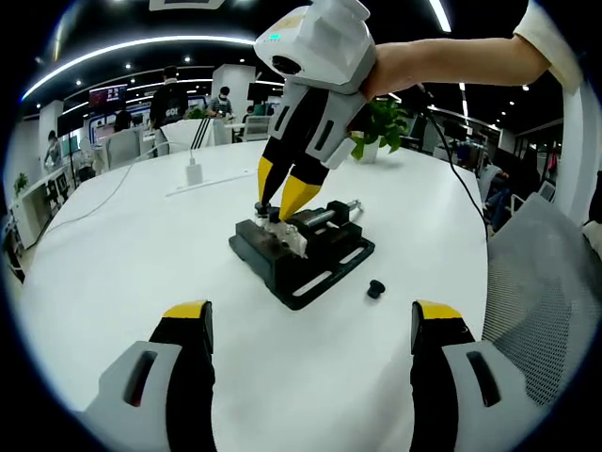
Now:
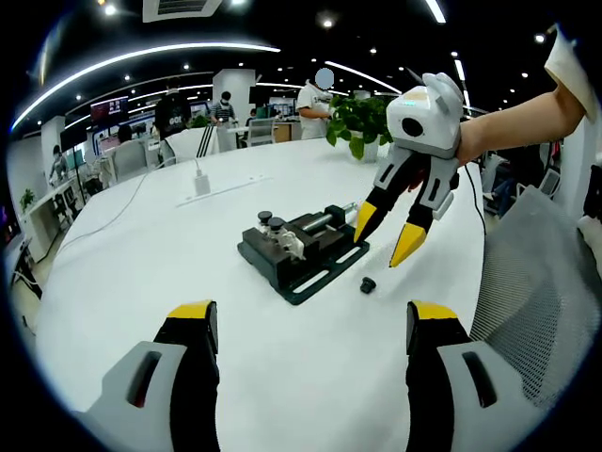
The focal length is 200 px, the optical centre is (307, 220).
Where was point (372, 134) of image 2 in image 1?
[373, 134]
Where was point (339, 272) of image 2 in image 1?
[343, 274]
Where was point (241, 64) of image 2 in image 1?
[242, 60]
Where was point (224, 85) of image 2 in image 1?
[223, 80]
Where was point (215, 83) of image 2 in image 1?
[215, 78]
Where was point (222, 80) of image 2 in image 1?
[222, 75]
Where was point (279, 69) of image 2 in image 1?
hidden
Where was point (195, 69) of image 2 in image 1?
[196, 62]
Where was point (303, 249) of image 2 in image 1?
[305, 245]
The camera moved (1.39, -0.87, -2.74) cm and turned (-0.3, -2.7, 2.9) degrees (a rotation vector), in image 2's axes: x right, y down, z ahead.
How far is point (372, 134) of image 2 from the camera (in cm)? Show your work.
Same point in image 1: (373, 134)
Lens distortion: too large to triangulate
Estimated depth ~ 69.2 cm
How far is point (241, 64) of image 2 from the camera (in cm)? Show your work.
Same point in image 1: (242, 60)
Lens distortion: too large to triangulate
Estimated depth ~ 412.6 cm
